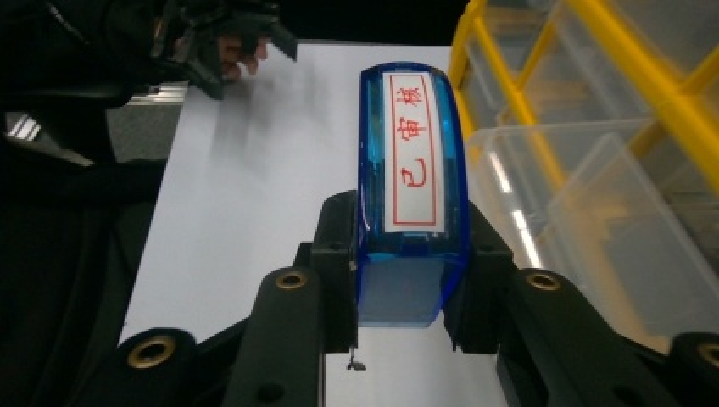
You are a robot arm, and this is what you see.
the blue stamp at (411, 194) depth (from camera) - 3 inches.
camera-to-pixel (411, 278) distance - 3 inches.
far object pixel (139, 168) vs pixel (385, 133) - Pixel (139, 168).
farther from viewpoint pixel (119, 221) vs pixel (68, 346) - Pixel (119, 221).
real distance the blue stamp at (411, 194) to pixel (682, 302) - 7 inches.
